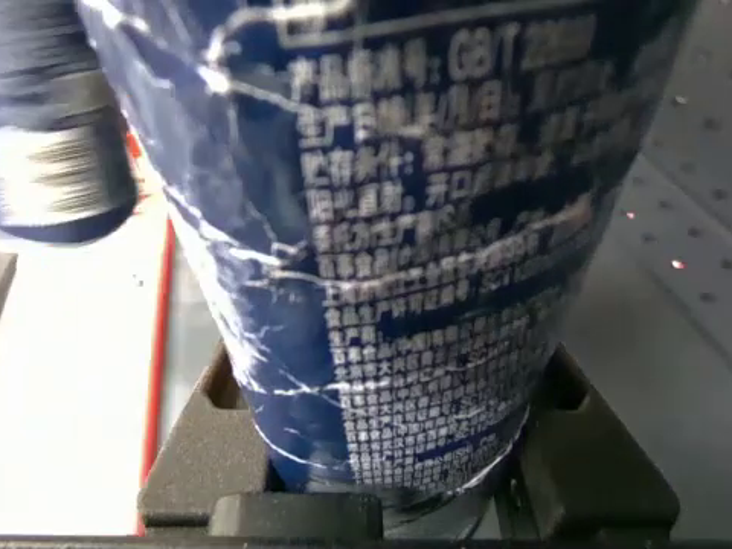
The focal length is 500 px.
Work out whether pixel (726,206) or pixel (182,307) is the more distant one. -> pixel (182,307)
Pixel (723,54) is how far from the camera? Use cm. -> 23.4
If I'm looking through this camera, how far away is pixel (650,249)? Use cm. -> 29.5
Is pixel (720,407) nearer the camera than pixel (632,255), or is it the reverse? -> pixel (720,407)
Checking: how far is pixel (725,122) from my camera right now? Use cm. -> 23.9
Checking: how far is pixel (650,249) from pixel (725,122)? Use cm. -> 8.0
